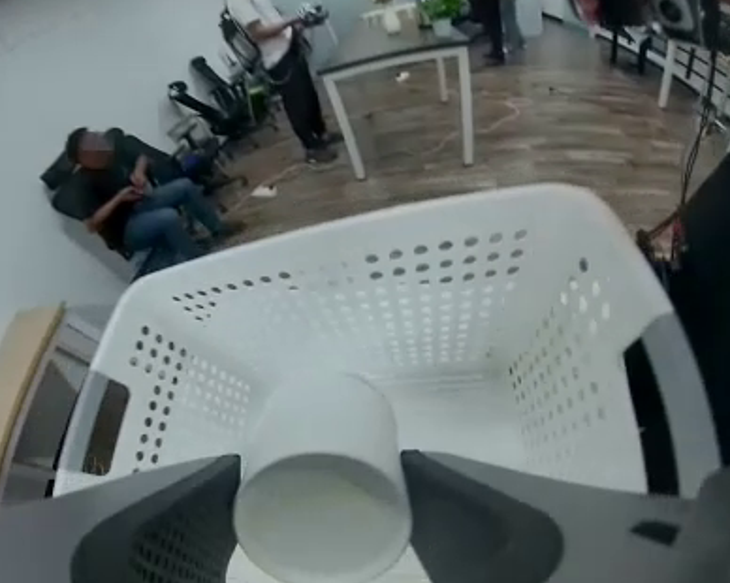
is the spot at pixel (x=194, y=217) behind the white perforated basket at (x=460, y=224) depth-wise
Yes.
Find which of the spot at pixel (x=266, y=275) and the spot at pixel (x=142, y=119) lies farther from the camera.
The spot at pixel (x=142, y=119).
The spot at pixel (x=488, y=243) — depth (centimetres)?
Around 17.6 centimetres.
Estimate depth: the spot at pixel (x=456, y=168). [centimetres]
Around 182.4 centimetres.
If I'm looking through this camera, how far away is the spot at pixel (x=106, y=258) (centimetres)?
Around 168.1 centimetres.
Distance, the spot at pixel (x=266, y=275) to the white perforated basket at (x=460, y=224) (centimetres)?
Around 13.4 centimetres.
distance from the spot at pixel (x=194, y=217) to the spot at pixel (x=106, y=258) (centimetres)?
Around 82.4 centimetres.
